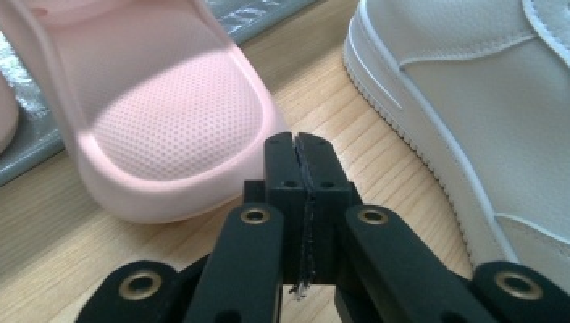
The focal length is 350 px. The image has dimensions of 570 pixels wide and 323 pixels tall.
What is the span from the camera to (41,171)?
16.6cm

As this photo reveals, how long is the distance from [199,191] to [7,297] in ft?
0.302

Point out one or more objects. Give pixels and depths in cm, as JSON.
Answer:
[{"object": "slipper", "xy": [173, 120], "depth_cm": 13.4}]

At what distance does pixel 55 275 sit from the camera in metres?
0.141

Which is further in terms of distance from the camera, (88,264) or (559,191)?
(88,264)

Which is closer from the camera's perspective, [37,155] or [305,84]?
[37,155]

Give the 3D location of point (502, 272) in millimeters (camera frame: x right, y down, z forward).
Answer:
(38, 19, 62)

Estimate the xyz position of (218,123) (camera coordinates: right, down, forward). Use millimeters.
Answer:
(-26, -15, 135)

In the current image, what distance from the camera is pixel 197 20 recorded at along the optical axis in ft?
0.585

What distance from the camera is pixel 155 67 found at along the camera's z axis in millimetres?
152

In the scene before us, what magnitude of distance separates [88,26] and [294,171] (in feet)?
0.487

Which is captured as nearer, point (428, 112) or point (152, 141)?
point (152, 141)

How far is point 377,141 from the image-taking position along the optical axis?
0.647 ft

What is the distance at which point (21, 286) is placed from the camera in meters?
0.137

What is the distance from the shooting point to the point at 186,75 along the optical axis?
0.488 ft

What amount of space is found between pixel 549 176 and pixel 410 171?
0.071 meters

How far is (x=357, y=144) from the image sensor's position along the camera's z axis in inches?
7.68

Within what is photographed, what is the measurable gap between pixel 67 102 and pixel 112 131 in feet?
0.093
